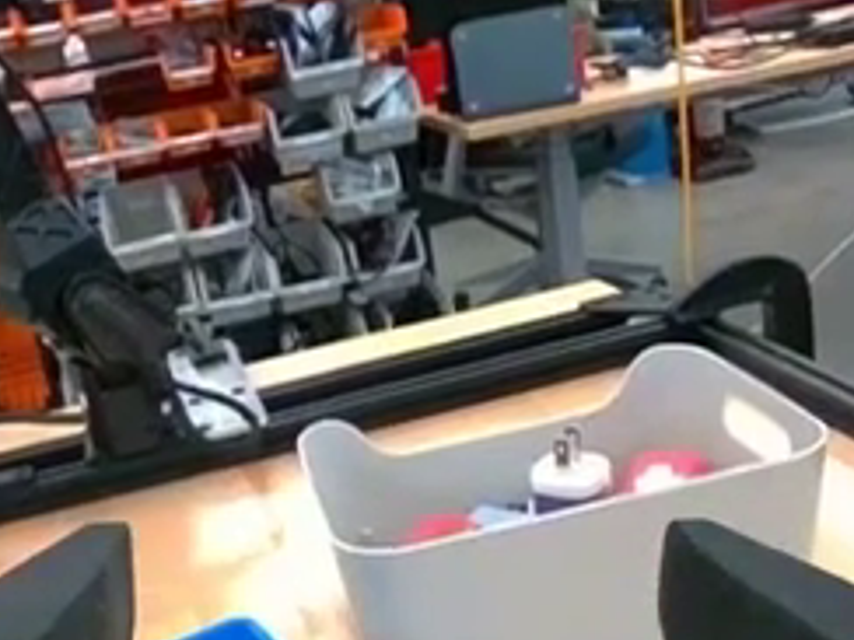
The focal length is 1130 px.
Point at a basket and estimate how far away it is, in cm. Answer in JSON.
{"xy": [502, 613], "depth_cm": 41.8}
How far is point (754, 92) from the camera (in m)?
2.267
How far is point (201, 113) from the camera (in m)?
2.277
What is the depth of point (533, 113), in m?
2.257
